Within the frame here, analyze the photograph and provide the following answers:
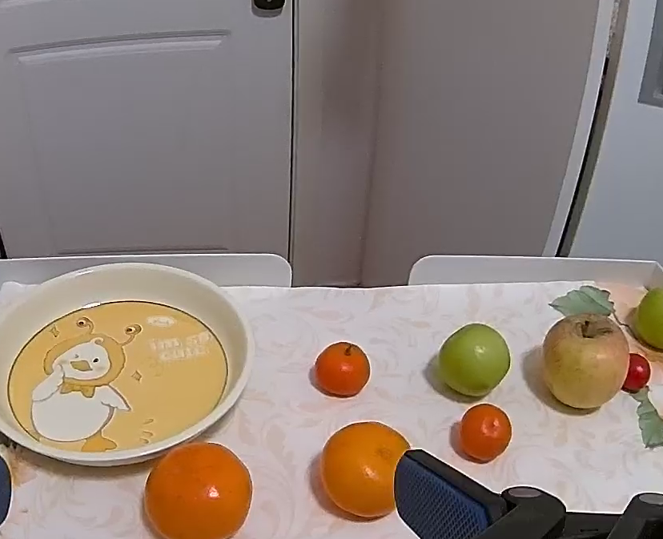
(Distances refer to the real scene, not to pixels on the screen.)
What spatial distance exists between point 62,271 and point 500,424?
367 mm

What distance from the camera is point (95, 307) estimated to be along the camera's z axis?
463 millimetres

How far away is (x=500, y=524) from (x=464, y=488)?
0.029m

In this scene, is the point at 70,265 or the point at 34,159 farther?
the point at 34,159

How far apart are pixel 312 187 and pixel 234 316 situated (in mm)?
1041

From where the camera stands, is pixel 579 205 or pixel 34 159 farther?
pixel 34 159

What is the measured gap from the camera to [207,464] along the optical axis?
308 millimetres

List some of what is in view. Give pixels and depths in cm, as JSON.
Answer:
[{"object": "small green fruit", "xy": [661, 316], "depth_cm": 48.6}, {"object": "white door", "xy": [123, 24], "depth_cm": 114.8}, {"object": "yellow apple", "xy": [585, 360], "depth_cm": 40.2}, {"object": "green apple", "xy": [473, 360], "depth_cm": 41.1}]

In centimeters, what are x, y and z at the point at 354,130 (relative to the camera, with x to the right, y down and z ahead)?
(6.0, -32.4, 137.5)

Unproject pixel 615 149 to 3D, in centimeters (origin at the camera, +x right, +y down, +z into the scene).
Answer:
(30.0, -12.7, 56.5)

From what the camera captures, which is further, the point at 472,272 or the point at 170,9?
the point at 170,9

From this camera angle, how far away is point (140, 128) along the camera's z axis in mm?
1292

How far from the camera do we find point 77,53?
1.162m

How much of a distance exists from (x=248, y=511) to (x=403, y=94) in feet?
3.155

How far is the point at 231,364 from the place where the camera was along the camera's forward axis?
1.384ft

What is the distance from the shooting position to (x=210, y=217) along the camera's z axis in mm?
1454

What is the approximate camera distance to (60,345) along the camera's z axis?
425mm

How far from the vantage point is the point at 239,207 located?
1.450m
